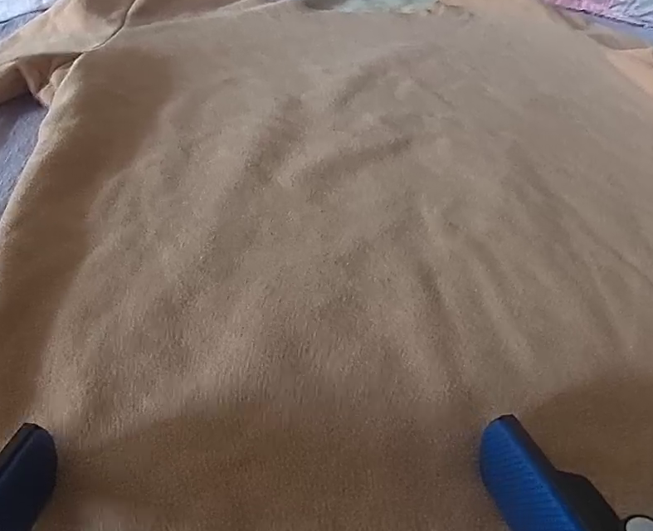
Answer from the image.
Is the point at x=582, y=177 farther from the camera than the point at x=60, y=247? Yes or no? Answer: Yes.
Estimate the depth separation of the point at x=285, y=82 relative to the point at x=244, y=500. Reply in plain English. Answer: My estimate is 0.153 m.
How far is the point at x=366, y=323 from where the picture was taken? Reply in plain English. Answer: About 0.147 m.
What is the depth value of the point at x=592, y=338? Reply in plain English. Answer: Depth: 0.146 m.
